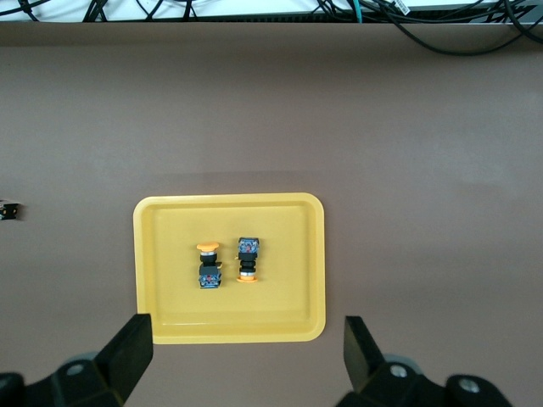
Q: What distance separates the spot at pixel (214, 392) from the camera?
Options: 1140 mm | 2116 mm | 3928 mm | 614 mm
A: 614 mm
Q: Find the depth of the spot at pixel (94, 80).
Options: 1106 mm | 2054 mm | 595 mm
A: 595 mm
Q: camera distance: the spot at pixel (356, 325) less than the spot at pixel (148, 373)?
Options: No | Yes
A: Yes
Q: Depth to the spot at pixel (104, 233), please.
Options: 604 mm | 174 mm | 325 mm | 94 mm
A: 604 mm
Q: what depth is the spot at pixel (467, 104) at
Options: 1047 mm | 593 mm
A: 593 mm
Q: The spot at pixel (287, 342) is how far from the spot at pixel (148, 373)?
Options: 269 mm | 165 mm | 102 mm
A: 269 mm
